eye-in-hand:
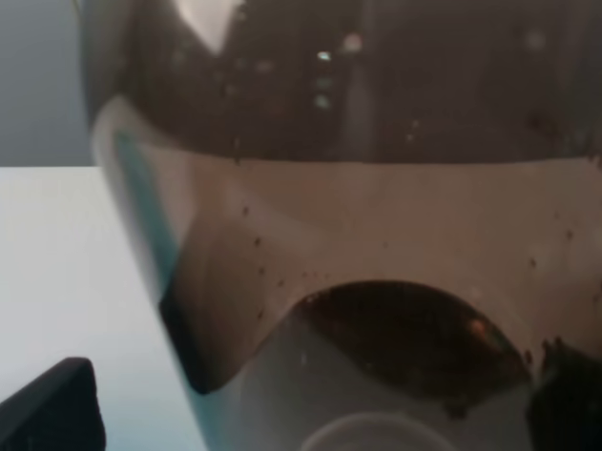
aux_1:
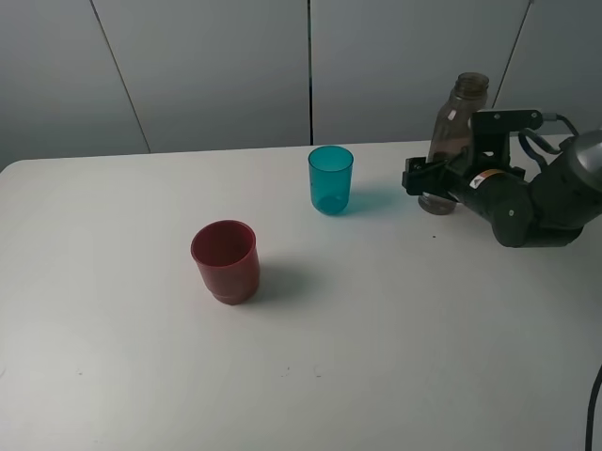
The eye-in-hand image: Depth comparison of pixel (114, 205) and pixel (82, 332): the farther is pixel (114, 205).
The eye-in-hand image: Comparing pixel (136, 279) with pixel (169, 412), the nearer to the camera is pixel (169, 412).
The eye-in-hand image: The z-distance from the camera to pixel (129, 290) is 0.268 metres.
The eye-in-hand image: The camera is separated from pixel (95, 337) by 0.252 metres.
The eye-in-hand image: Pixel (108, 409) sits 0.228 metres from the camera.
